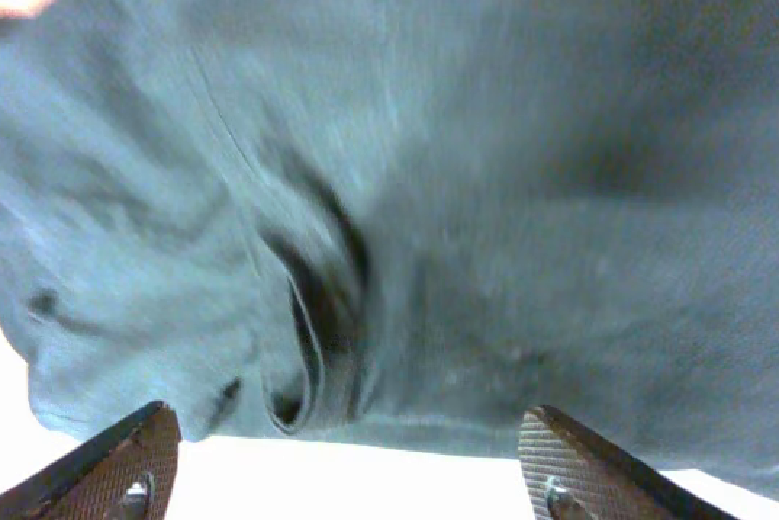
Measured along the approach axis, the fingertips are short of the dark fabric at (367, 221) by 9 cm.
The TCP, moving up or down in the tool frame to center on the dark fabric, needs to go 1 cm up.
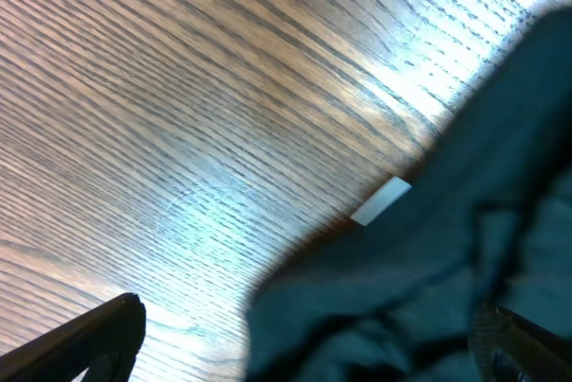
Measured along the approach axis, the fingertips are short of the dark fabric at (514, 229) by 6 cm.
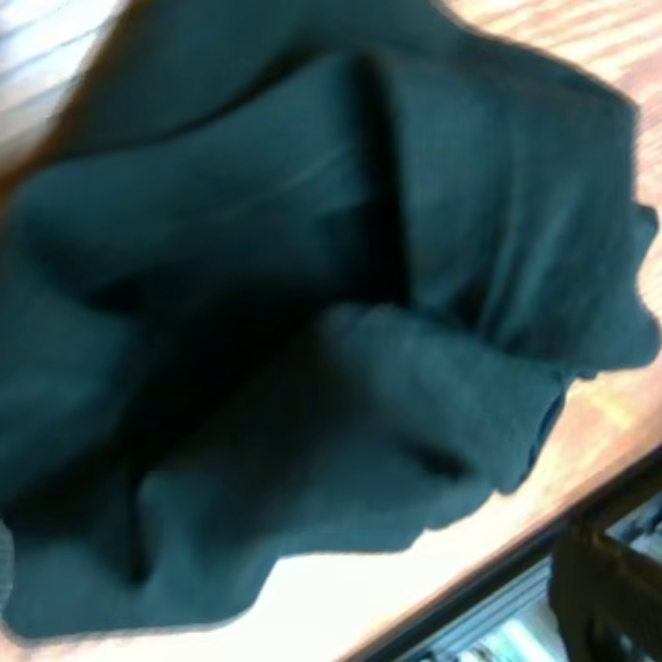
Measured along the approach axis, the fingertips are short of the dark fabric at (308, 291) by 11 cm.
